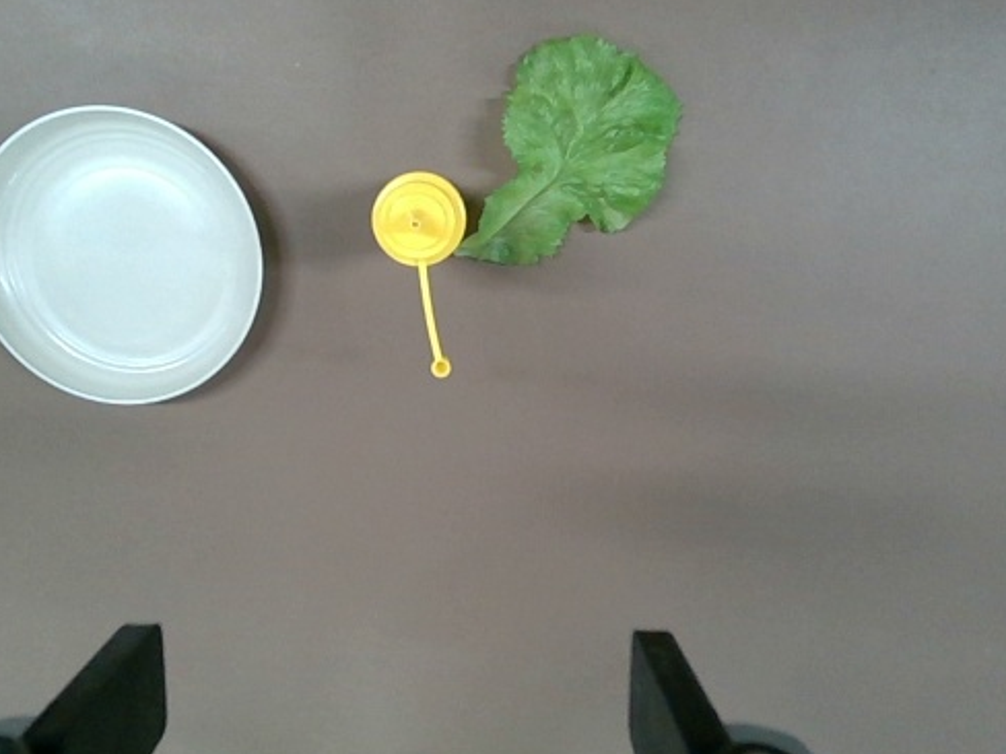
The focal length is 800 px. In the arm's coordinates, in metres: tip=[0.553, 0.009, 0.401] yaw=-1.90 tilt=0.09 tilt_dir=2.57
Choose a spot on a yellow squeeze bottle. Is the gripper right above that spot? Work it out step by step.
Yellow squeeze bottle: at (415, 215)
Spot straight below the gripper: (446, 328)
Gap right in the picture ≈ -0.011 m
Gap up in the picture ≈ 0.082 m
Picture right, in the arm's axes = (cos(yaw), sin(yaw)) = (cos(-1.90), sin(-1.90)) = (-0.323, -0.946)
Picture up, in the arm's axes = (-sin(yaw), cos(yaw)) = (0.946, -0.323)
Move = gap right × picture right + gap up × picture up = -0.011 × (-0.323, -0.946) + 0.082 × (0.946, -0.323) = (0.081, -0.016) m
Target = tip + move = (0.553, 0.009) + (0.081, -0.016) = (0.634, -0.007) m
Distance to move = √(0.081² + (-0.016)²) = 0.083 m
Lined up (within 0.02 m)? 0.083 ≥ 0.02, so no
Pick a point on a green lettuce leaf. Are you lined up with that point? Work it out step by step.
Green lettuce leaf: at (588, 141)
Spot straight below the gripper: (446, 328)
Gap right in the picture ≈ 0.095 m
Gap up in the picture ≈ 0.125 m
Picture right, in the arm's axes = (cos(yaw), sin(yaw)) = (cos(-1.90), sin(-1.90)) = (-0.323, -0.946)
Picture up, in the arm's axes = (-sin(yaw), cos(yaw)) = (0.946, -0.323)
Move = gap right × picture right + gap up × picture up = 0.095 × (-0.323, -0.946) + 0.125 × (0.946, -0.323) = (0.088, -0.130) m
Target = tip + move = (0.553, 0.009) + (0.088, -0.130) = (0.641, -0.121) m
Distance to move = √(0.088² + (-0.130)²) = 0.157 m
Lined up (within 0.02 m)? 0.157 ≥ 0.02, so no
